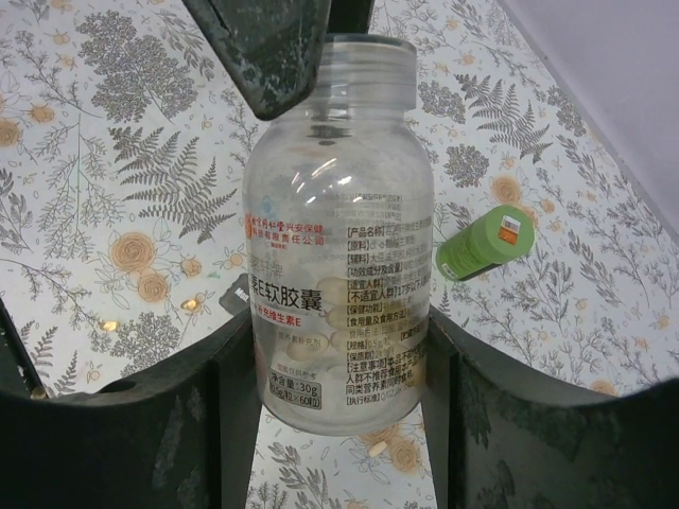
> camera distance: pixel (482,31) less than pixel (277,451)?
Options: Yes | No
No
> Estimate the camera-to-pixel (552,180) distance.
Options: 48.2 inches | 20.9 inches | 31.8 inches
20.9 inches
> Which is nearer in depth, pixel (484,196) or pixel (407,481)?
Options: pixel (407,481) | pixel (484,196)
pixel (407,481)
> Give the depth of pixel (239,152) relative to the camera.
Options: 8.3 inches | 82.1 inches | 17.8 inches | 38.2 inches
17.8 inches
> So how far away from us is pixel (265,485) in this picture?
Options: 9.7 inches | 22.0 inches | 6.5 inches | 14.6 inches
14.6 inches
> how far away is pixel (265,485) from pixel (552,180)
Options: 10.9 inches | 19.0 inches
19.0 inches
